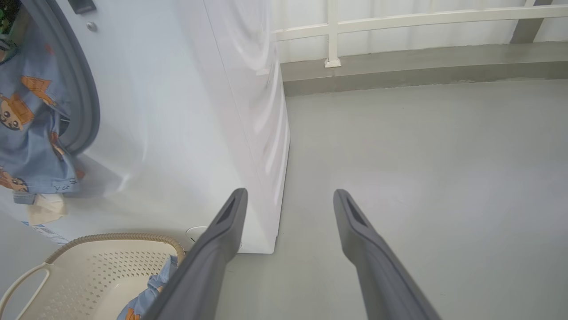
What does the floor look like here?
It is a smooth, plain grey floor.
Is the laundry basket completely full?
No, it is mostly empty, with just some blue patterned fabric visible in it.
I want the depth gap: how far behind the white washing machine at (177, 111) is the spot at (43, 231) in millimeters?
269mm
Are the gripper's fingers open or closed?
The gripper is open, with a gap between its two fingers.
